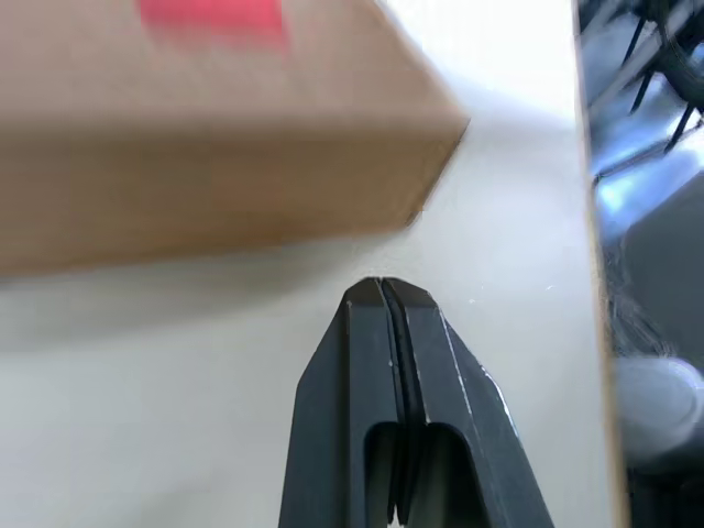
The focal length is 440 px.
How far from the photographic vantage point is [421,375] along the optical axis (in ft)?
0.20

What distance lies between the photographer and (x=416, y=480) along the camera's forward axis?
0.209ft

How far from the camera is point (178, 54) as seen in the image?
0.351 feet

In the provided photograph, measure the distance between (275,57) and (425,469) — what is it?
0.11 metres

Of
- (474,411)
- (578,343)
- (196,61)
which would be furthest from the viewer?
(578,343)

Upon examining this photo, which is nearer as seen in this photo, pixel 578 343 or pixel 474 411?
pixel 474 411

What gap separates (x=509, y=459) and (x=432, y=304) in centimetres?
2.9

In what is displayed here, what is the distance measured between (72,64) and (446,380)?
104 mm

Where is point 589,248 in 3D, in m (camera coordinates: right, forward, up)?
(0.120, 0.218, 0.009)

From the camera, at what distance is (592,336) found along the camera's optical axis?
18.4 cm

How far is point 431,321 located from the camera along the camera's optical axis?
0.07 meters

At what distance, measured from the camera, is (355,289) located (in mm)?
81

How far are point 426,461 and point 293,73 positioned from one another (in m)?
0.10

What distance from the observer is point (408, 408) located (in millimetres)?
60

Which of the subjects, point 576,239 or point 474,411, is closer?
point 474,411

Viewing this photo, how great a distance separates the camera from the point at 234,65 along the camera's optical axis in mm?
111

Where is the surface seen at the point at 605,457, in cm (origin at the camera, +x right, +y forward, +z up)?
(9.0, 15.2, -6.8)

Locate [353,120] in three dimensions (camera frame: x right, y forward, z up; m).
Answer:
(0.000, 0.114, 0.038)

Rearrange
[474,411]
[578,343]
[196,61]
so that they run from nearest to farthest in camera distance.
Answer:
[474,411] → [196,61] → [578,343]

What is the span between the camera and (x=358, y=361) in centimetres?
6.4
